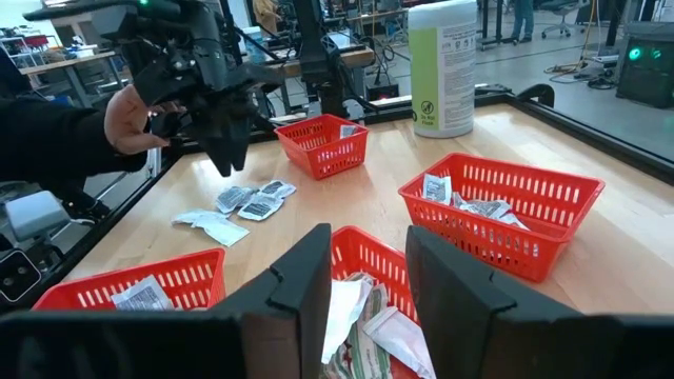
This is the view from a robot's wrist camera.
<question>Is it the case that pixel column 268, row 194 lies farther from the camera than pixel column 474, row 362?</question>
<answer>yep</answer>
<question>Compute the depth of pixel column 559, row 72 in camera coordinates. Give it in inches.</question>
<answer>109.8 inches</answer>
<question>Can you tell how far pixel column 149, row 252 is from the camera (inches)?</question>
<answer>16.8 inches</answer>
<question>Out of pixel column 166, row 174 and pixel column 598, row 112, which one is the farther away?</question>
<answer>pixel column 598, row 112</answer>
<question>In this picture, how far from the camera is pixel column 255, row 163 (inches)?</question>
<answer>25.3 inches</answer>
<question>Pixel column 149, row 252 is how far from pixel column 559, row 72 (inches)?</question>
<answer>130.2 inches</answer>
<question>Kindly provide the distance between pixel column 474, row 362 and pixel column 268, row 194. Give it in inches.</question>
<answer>18.3 inches</answer>
